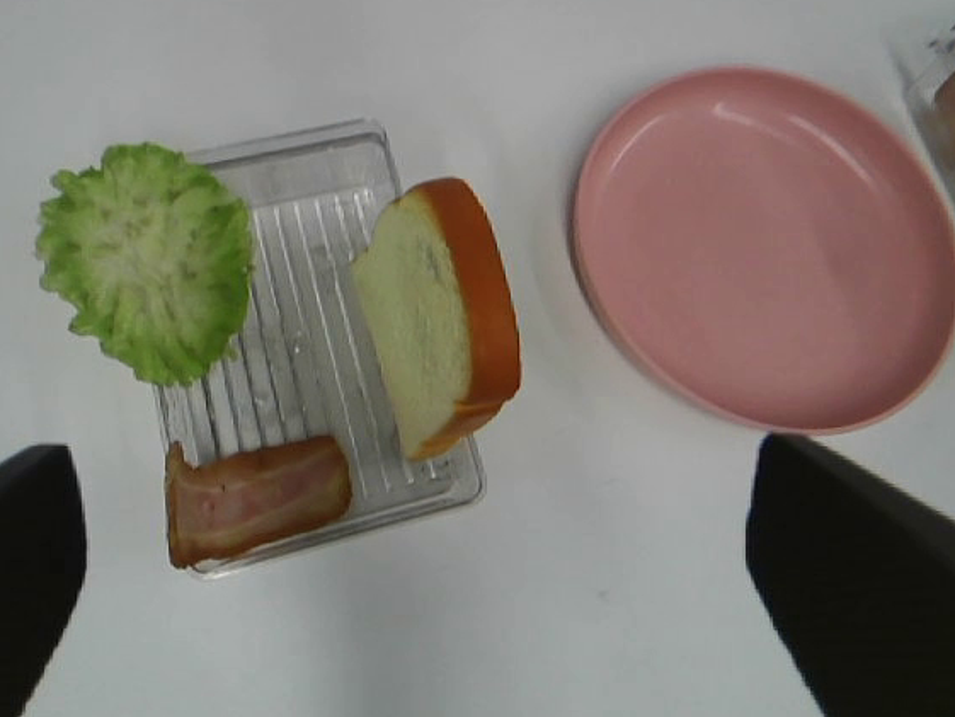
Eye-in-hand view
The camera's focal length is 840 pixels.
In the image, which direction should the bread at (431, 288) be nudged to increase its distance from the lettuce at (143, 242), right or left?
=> right
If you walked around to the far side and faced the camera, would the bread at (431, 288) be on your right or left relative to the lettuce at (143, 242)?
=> left
